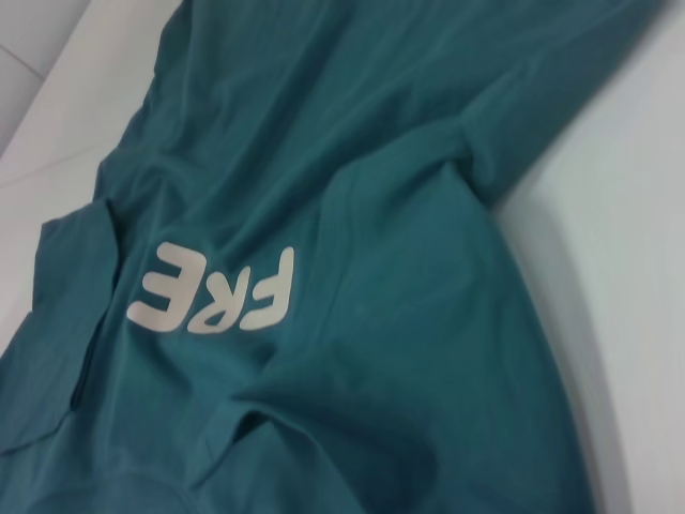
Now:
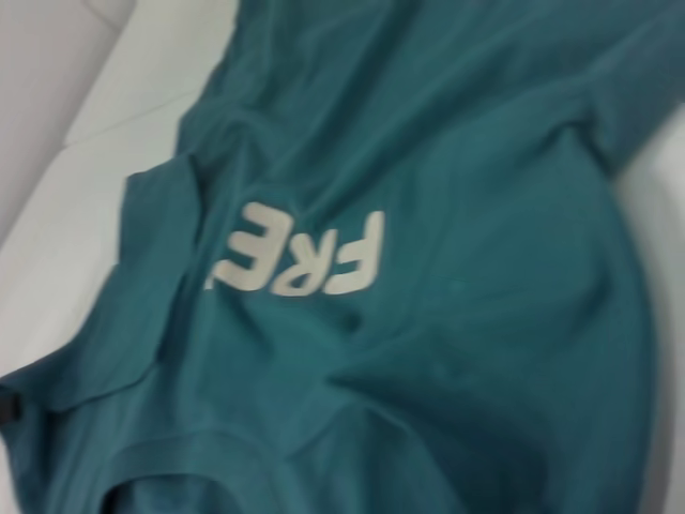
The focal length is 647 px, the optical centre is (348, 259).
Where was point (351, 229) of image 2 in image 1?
[265, 266]
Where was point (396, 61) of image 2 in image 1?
[306, 106]
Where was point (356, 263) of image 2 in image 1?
[272, 298]
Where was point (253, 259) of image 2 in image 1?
[167, 300]
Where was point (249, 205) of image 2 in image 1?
[162, 245]
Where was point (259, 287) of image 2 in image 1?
[175, 327]
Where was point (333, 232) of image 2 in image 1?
[248, 270]
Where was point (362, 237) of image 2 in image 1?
[275, 272]
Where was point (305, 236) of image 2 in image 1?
[221, 274]
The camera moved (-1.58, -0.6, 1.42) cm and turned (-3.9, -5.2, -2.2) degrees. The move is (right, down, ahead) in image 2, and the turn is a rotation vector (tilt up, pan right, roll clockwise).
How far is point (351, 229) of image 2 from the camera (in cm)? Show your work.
Match in image 1: (265, 266)
Lens distortion: small
With the camera's turn undone = (265, 266) rotated by (3.9, 5.2, 2.2) degrees = (325, 220)
Disparity in x = 325 - 351 = -26 px
Pixels from centre = 325 - 348 = -23 px
Depth = (focal length · move right - pixels from centre · move ahead) / disparity = (647 · (-1.58) - (-23) · 1.42) / (-26) = (-1022.26 - (-32.66)) / (-26) = -989.6 / (-26) = 38.1 cm
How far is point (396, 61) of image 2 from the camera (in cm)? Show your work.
Match in image 1: (306, 106)
Lens distortion: small
With the camera's turn undone = (306, 106) rotated by (3.9, 5.2, 2.2) degrees = (371, 58)
Disparity in x = 371 - 396 = -25 px
Pixels from centre = 371 - 348 = 23 px
Depth = (focal length · move right - pixels from centre · move ahead) / disparity = (647 · (-1.58) - 23 · 1.42) / (-25) = (-1022.26 - 32.66) / (-25) = -1054.92 / (-25) = 42.2 cm
